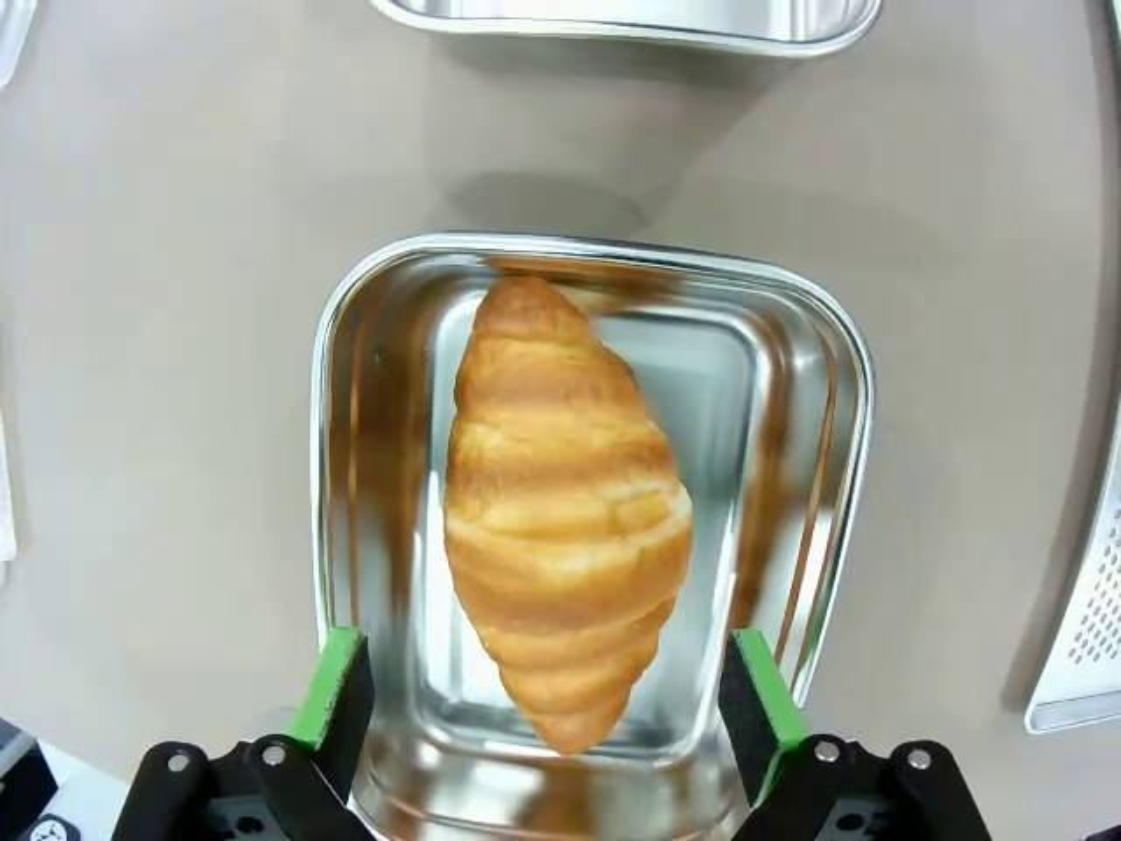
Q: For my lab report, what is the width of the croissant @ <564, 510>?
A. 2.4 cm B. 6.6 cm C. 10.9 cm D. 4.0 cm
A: B.
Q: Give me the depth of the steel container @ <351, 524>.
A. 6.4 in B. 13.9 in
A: A.
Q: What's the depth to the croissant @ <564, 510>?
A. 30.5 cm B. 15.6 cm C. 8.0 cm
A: B.
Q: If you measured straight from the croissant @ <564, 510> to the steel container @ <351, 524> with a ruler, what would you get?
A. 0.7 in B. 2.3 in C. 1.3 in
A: B.
